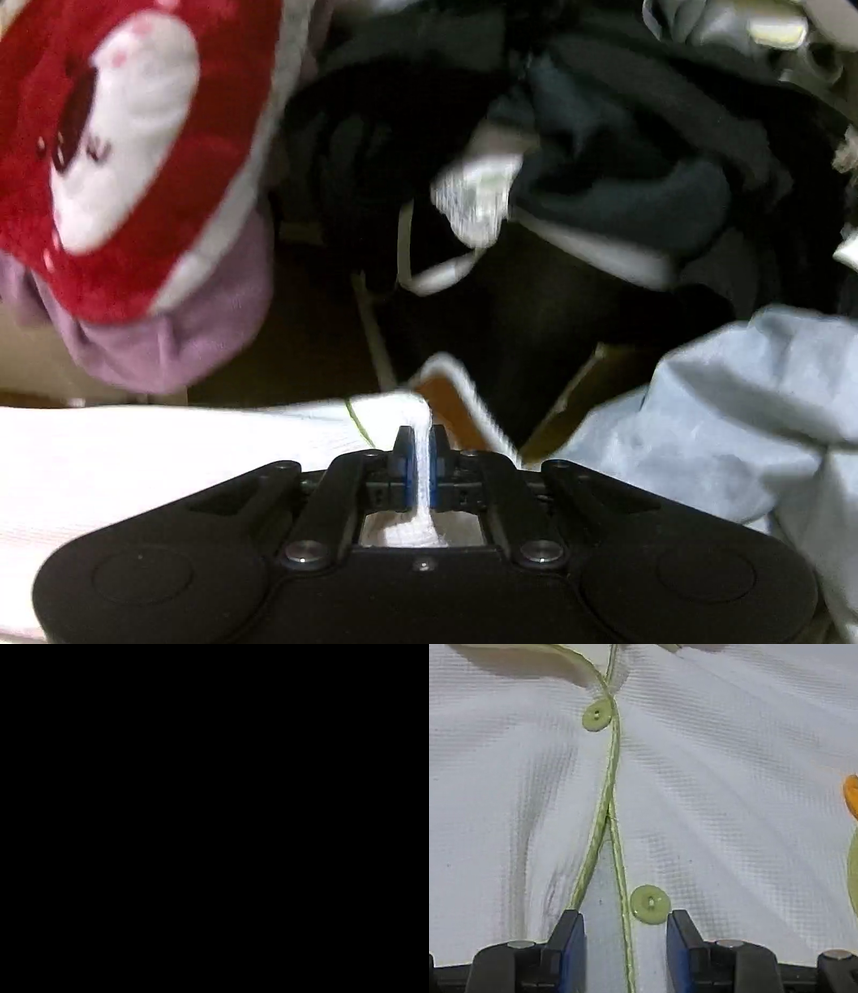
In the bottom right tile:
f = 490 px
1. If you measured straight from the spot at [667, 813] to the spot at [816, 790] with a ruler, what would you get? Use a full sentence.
The distance of the spot at [667, 813] from the spot at [816, 790] is about 0.085 meters.
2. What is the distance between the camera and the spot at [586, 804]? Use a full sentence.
The spot at [586, 804] appears at a camera distance of 0.207 meters.
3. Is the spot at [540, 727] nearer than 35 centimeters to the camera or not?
yes
